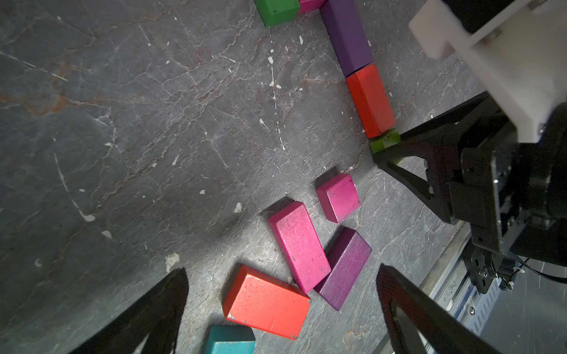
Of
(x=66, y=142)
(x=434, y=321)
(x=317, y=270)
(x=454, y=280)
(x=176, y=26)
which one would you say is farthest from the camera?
(x=454, y=280)

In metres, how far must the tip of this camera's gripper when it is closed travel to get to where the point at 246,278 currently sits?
0.05

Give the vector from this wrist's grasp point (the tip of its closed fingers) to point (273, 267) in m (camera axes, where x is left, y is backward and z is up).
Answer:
(0.007, -0.065, -0.024)

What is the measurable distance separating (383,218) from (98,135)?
246 millimetres

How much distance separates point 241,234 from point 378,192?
0.15 metres

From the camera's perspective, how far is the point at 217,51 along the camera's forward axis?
0.14 m

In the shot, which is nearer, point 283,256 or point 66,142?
point 66,142

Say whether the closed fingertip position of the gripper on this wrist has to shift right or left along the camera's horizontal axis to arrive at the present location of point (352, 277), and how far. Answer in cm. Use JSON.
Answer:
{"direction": "right", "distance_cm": 6.1}

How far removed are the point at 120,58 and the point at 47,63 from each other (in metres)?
0.03

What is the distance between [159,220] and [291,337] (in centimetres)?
12.4

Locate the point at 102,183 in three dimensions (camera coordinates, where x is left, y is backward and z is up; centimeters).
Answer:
(10.5, -11.5, -0.8)

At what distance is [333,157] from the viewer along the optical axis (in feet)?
0.61

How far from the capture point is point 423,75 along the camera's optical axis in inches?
9.96

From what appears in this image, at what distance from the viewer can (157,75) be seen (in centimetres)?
12.8

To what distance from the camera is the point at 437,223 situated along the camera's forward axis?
0.26 m

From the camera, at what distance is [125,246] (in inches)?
4.68

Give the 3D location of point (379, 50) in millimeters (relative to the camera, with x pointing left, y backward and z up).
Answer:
(-107, -219, 123)

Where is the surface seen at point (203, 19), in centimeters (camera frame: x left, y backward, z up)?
(5.6, -14.1, 10.0)

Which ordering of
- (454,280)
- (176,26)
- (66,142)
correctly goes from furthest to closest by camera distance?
(454,280) > (176,26) > (66,142)

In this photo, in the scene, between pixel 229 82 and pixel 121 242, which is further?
pixel 229 82

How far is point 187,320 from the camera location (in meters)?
0.13

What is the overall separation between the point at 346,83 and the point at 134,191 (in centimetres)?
19.4

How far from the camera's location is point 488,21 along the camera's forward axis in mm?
92

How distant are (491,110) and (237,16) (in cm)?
17.9

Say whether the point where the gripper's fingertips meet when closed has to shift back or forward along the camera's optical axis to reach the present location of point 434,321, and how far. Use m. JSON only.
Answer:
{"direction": "back", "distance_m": 0.033}

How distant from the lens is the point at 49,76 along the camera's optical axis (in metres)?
0.11

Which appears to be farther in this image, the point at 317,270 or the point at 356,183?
the point at 356,183
